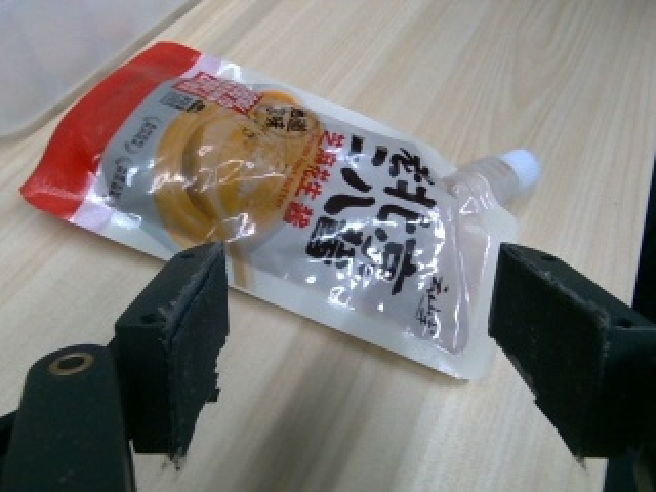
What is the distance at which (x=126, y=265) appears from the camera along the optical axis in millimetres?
148

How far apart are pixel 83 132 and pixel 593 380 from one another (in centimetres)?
16.0

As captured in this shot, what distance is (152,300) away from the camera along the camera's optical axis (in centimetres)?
7.1

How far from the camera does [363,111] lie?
0.650ft

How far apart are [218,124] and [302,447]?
0.363 ft

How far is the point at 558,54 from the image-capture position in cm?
24.2

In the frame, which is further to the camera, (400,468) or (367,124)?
(367,124)

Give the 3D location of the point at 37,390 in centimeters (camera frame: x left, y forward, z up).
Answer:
(3.8, 5.7, -1.9)

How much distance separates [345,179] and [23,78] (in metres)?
0.112

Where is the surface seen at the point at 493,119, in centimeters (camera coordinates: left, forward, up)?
(-7.7, 20.9, 5.9)

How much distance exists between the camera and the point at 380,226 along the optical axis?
0.150 meters

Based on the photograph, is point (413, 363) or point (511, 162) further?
point (511, 162)

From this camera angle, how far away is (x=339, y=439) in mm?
134

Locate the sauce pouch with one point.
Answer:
(279, 199)

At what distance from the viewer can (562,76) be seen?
233 mm

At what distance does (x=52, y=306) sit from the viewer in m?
0.138

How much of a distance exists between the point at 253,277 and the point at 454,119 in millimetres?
122

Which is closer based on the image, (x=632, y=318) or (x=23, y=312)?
(x=632, y=318)
